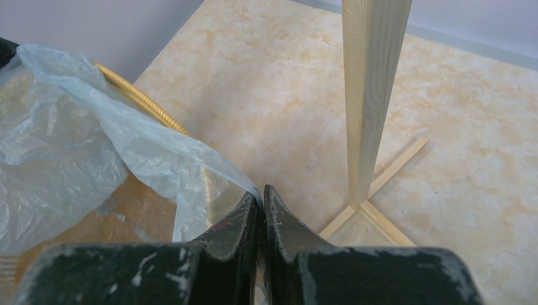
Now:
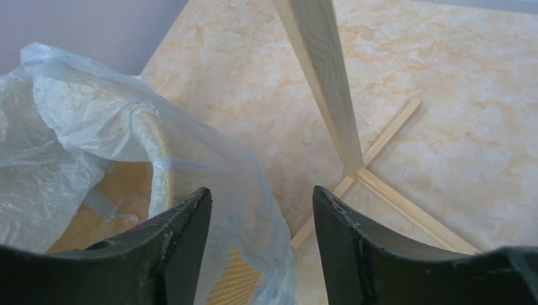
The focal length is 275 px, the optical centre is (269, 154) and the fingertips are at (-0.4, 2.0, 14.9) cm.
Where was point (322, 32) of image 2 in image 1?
[379, 95]
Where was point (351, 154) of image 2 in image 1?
[361, 188]
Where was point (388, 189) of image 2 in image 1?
[387, 223]
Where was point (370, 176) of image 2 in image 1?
[372, 209]
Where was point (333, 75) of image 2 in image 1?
[374, 129]
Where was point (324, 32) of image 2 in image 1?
[381, 95]
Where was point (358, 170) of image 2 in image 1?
[362, 203]
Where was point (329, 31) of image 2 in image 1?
[385, 94]
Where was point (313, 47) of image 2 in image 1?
[367, 108]
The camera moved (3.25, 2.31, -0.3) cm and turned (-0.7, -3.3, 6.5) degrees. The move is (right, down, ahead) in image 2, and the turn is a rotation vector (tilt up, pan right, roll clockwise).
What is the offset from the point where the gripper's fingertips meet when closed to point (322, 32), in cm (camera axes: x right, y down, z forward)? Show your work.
Same point in image 1: (379, 95)
Lens distortion: small
With the camera's turn undone = (379, 95) rotated by (0.7, 3.3, -6.5) degrees = (390, 77)
Disparity in x = 390 - 322 = 68 px
Pixels from centre = 390 - 269 = 121 px
Depth = (focal length * move right - pixels from centre * move ahead) / disparity = (275 * 3.25 - 121 * (-0.3)) / 68 = (893.75 - (-36.3)) / 68 = 930.05 / 68 = 13.7 cm
Right of the camera = (x - centre x) * depth / focal length = (322 - 269) * 13.7 / 275 = 2.6 cm
Down from the camera = (y - centre y) * depth / focal length = (32 - 154) * 13.7 / 275 = -6.1 cm
Offset = (right, down, depth) - fingertips = (2.6, -6.1, 13.7) - (-0.4, 2.0, 14.9) = (3.0, -8.1, -1.2) cm
Would closing now pinch that exact spot? no
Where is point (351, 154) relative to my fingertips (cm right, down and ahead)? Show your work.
Same point in image 1: (361, 188)
Lens distortion: small
With the camera's turn undone = (361, 188) rotated by (0.7, 3.3, -6.5) degrees = (382, 174)
Disparity in x = 382 - 351 = 31 px
Pixels from centre = 382 - 269 = 113 px
Depth = (focal length * move right - pixels from centre * move ahead) / disparity = (275 * 3.25 - 113 * (-0.3)) / 31 = (893.75 - (-33.9)) / 31 = 927.65 / 31 = 29.9 cm
Right of the camera = (x - centre x) * depth / focal length = (351 - 269) * 29.9 / 275 = 8.9 cm
Down from the camera = (y - centre y) * depth / focal length = (154 - 154) * 29.9 / 275 = 0.0 cm
Offset = (right, down, depth) - fingertips = (8.9, 0.0, 29.9) - (-0.4, 2.0, 14.9) = (9.3, -2.0, 15.0) cm
Would closing now pinch that exact spot? no
